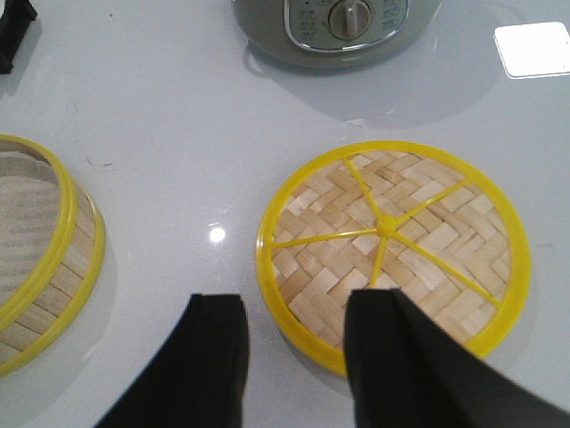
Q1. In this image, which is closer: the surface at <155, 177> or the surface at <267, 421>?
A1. the surface at <267, 421>

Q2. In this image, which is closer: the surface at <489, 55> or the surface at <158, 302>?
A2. the surface at <158, 302>

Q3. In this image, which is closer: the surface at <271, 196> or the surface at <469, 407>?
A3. the surface at <469, 407>

